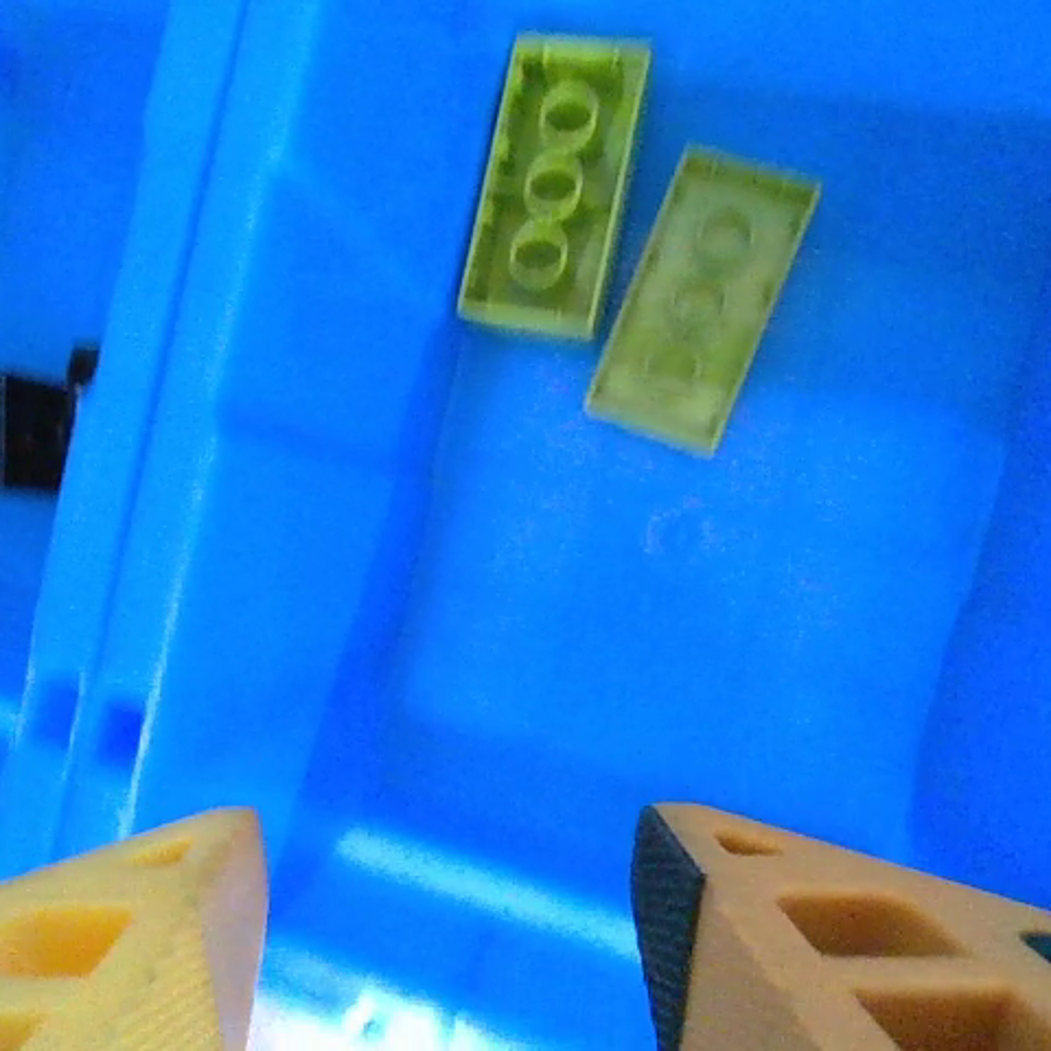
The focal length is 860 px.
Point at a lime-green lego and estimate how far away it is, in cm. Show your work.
Position in the image: (732, 224)
Edge pixels: (647, 433), (755, 164)
Size in the image = sqrt((755 - 647)^2 + (433 - 164)^2) = 290 px
Real size: about 6.6 cm
Distance from the camera = focal length * real size / size in the image = 860 * 6.6 / 290 = 19.6 cm
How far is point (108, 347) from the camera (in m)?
0.12
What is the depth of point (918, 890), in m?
0.07
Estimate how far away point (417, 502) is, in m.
0.21
